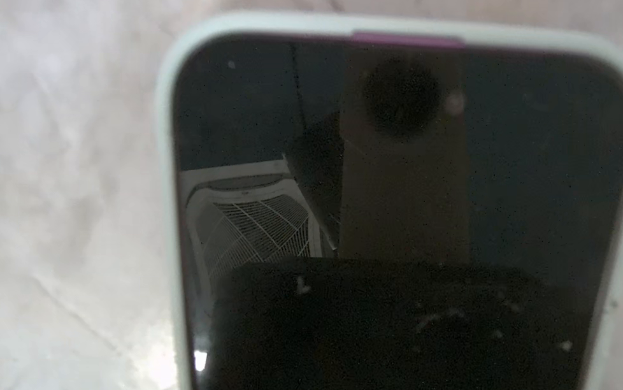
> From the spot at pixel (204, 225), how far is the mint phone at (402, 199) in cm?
3.3
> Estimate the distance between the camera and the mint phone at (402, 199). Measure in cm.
6.9
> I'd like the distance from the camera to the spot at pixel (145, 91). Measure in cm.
7.9
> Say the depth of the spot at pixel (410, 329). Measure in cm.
7.1
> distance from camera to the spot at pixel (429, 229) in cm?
6.9
